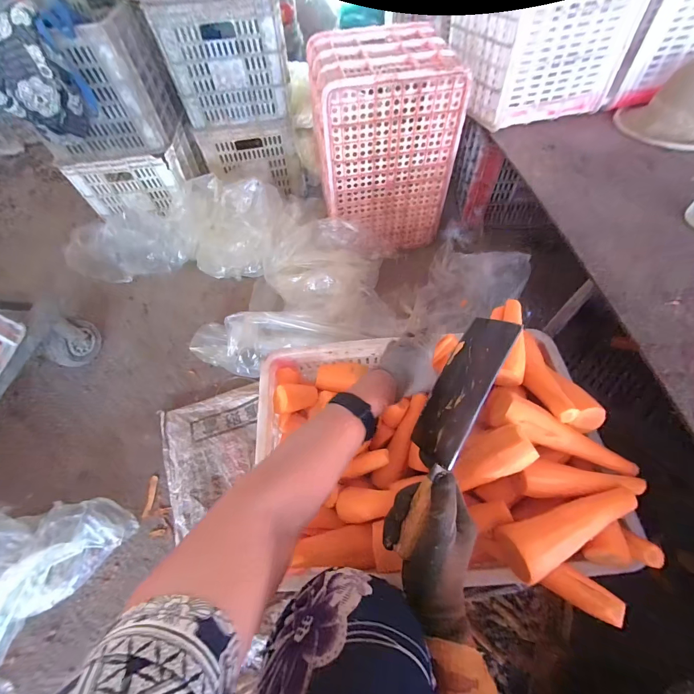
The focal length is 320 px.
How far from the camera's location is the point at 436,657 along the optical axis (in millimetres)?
276

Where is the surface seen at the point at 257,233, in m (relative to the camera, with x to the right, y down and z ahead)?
(-0.263, -0.335, 0.934)

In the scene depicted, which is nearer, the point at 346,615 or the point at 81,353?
the point at 346,615

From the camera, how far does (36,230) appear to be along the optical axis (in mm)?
1211

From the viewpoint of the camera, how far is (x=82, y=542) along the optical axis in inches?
25.05

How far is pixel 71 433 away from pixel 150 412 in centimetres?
19.5

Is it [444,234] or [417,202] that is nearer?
[417,202]

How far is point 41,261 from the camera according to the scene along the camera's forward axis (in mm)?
1198

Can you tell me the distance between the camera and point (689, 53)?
733mm

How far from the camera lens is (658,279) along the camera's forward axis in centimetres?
49.7

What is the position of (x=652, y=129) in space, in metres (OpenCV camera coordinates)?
(0.714, -0.507, 0.740)

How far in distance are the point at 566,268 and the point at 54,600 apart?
1339 mm

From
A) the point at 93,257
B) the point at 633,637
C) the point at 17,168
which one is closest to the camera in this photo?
the point at 633,637

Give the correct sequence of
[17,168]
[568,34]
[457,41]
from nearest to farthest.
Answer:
1. [568,34]
2. [457,41]
3. [17,168]

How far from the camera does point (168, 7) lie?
30.19 inches

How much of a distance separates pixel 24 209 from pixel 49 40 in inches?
35.31

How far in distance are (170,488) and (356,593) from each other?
0.643 meters

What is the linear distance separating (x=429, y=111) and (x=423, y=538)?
0.858 meters

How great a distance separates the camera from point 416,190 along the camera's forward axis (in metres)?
0.901

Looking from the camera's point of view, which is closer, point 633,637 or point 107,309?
point 633,637

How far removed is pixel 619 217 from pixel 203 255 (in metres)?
1.026

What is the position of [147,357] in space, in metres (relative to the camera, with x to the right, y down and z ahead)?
(-0.582, 0.031, 0.926)

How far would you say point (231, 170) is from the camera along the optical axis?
1102 millimetres
